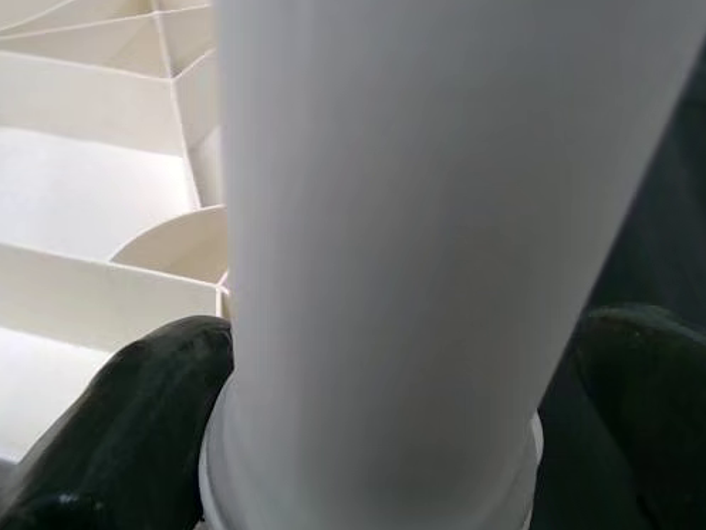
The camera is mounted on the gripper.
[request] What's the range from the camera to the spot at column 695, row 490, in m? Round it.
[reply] About 0.07 meters.
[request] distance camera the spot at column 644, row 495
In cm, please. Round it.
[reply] About 7 centimeters.
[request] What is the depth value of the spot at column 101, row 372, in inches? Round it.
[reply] About 3 inches.
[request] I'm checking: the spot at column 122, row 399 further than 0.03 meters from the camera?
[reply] Yes.
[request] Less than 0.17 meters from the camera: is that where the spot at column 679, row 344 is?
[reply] Yes.
